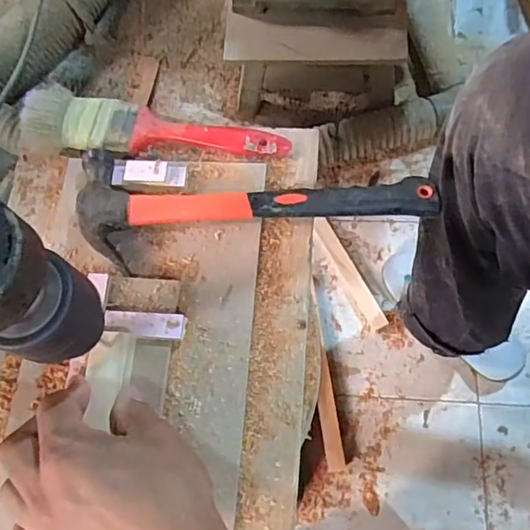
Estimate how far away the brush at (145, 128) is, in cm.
43.8
